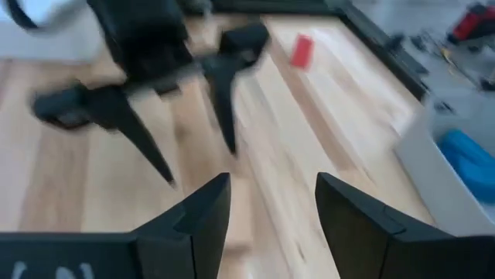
the white bin at (x=462, y=215) offset from gripper (L/R) = Right: 20 centimetres.
left or right from the fingertips to the red block at (x=305, y=43) = Right.
required vertical gripper shift to the red block at (x=305, y=43), wrist frame = Up: 6 centimetres.
remaining gripper advance to the red block at (x=305, y=43) = 36 centimetres.
